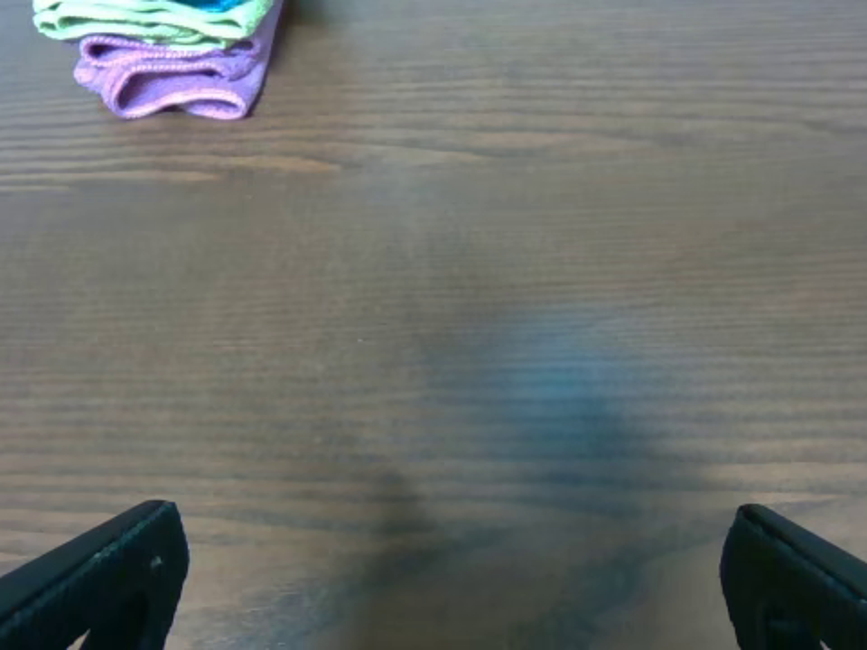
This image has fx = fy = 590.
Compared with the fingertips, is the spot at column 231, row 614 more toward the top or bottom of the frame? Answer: bottom
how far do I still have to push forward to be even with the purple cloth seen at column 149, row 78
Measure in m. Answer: about 0.270 meters
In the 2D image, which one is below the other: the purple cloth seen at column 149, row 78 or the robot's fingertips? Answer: the robot's fingertips
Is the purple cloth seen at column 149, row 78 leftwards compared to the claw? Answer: yes
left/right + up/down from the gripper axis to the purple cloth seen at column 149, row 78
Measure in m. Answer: left: 0.163 meters and up: 0.054 meters
